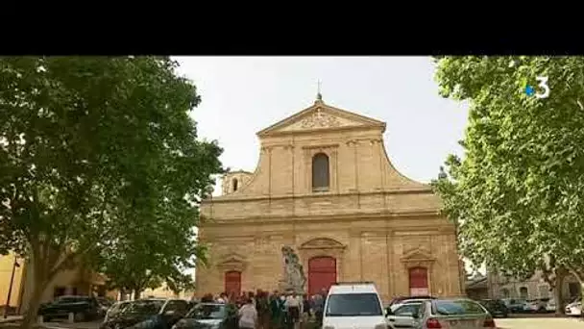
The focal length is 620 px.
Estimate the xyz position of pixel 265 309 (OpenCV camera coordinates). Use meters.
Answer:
(-0.98, 5.34, 22.78)

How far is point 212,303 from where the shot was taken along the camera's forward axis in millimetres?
19141

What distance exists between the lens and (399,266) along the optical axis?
35.6 metres

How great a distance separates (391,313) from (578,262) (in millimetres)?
11147

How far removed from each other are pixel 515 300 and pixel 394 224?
26.1 meters

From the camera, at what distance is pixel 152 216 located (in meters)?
19.9

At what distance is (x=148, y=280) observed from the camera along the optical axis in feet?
117

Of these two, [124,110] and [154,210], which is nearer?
[124,110]

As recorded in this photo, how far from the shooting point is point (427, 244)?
3550 centimetres

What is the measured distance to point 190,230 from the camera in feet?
95.0

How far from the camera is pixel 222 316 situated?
18.1 m

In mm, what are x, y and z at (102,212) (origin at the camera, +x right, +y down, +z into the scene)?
(-6251, 1567, 20312)

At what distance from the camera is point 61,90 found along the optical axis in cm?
1377

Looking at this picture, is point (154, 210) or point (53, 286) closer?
point (154, 210)

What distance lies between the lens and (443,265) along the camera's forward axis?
35.2 metres

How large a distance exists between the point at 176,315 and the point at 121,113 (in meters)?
9.73

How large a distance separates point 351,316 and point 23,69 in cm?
969

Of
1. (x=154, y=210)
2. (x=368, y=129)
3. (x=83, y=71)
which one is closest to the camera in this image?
(x=83, y=71)

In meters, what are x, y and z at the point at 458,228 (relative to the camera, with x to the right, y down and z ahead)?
(9.55, 3.66, 35.34)

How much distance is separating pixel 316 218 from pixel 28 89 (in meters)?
24.6

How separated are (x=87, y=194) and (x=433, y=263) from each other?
23243 mm

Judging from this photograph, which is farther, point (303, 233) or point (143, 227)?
point (303, 233)

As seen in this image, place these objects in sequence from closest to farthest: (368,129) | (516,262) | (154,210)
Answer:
(154,210) → (516,262) → (368,129)
